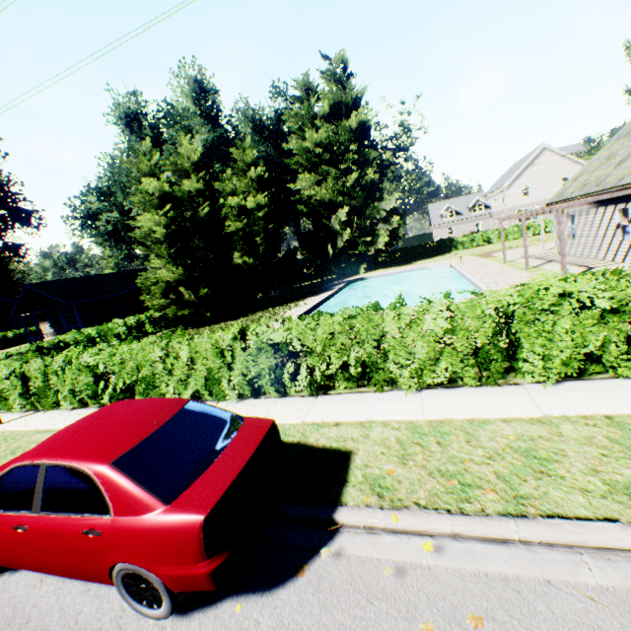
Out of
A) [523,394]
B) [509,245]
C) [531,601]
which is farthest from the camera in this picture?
[509,245]

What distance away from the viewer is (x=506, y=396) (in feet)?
18.1

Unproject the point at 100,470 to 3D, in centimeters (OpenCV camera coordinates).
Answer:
(-216, 156, 316)

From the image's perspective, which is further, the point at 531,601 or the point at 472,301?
the point at 472,301

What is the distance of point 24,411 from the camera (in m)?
10.6

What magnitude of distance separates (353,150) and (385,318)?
35962 millimetres

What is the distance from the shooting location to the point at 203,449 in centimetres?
354

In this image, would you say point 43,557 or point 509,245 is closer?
point 43,557

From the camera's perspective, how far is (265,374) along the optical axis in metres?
7.41

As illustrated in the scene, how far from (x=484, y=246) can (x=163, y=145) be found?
139ft

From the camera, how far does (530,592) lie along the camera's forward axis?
270 cm

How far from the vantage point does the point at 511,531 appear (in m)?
3.16

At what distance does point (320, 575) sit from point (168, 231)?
72.0 ft

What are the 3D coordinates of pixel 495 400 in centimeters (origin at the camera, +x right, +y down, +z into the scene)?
(312, 148, 546)

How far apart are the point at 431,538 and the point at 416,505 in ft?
1.18

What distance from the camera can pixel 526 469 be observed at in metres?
3.85

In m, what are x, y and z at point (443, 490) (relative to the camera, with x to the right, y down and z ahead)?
(1.54, 2.11, 3.80)

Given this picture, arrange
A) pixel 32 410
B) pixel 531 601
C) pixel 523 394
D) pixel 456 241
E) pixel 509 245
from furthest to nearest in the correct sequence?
pixel 456 241
pixel 509 245
pixel 32 410
pixel 523 394
pixel 531 601

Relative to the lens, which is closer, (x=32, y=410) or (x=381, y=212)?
(x=32, y=410)

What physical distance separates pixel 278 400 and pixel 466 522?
15.3 ft

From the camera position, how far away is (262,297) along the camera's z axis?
35312 millimetres

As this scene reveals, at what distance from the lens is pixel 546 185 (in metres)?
46.5

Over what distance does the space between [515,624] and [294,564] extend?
2.03 meters
